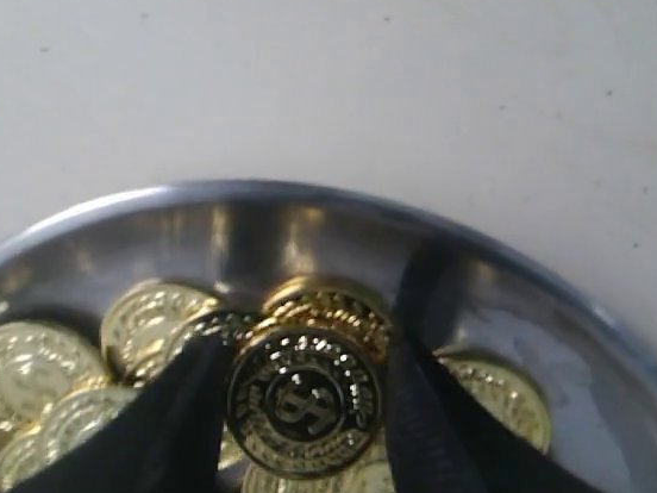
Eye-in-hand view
How far off is point (186, 167) from whoever took this picture? Round it. Tell me briefly. -> Point (186, 167) lies at roughly 13 cm from the camera.
For this image, determine the depth of point (218, 273). Round it. Tell me briefly. -> Point (218, 273) has a depth from the camera of 13 cm.
how far away is point (489, 364) from the camera in this shot
Round it. Use a full sentence. -> From the viewpoint of this photo, point (489, 364) is 13 cm away.
how far point (102, 119) from point (186, 167)
Round it. Tell me briefly. -> Between point (102, 119) and point (186, 167), the distance is 2 cm.
Between point (629, 49) and point (248, 455), how far is it? Round it. Tell me briefly. -> Point (248, 455) and point (629, 49) are 11 cm apart.
what is distance of point (114, 150) to the camera
Round it. Use a full sentence. -> The estimated depth of point (114, 150) from the camera is 13 cm.
How far is point (248, 455) from where the picture was taken? Round it. Tell me briefly. -> The photo places point (248, 455) at a depth of 11 cm.
Please determine how far apart point (218, 273) and point (489, 364) are. Round it. Tell me briefly. -> The 3D distance between point (218, 273) and point (489, 364) comes to 6 cm.
